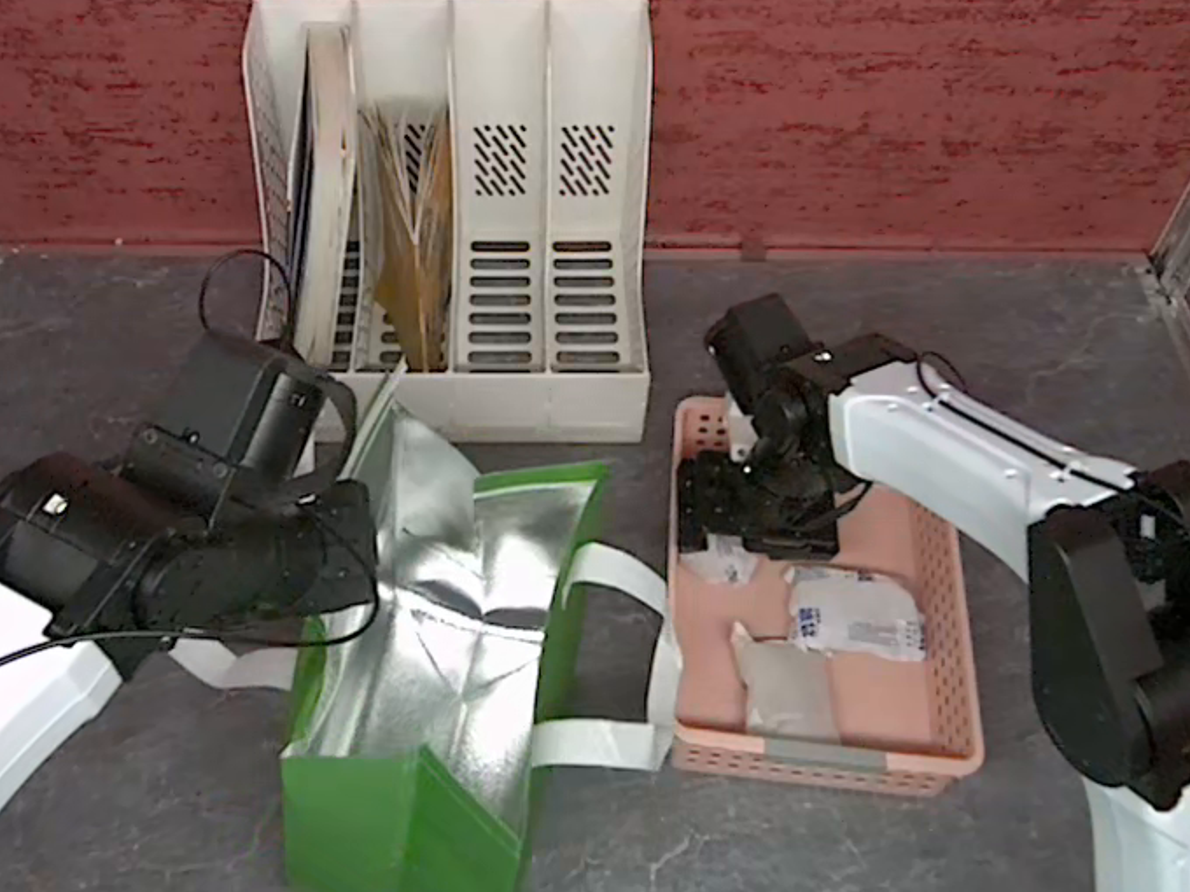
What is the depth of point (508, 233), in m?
1.228
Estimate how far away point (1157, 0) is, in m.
1.051
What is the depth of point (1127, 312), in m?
1.202
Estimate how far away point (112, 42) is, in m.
1.087
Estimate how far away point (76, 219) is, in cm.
124.2
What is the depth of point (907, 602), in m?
0.961
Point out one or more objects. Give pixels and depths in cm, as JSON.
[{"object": "white folder in organizer", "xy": [328, 214], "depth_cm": 100.0}]
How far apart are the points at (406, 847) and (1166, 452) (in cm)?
74.8
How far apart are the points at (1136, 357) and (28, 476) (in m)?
1.041
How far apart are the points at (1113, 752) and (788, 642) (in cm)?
39.4
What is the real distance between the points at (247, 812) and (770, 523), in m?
0.418
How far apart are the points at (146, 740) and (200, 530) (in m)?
0.483
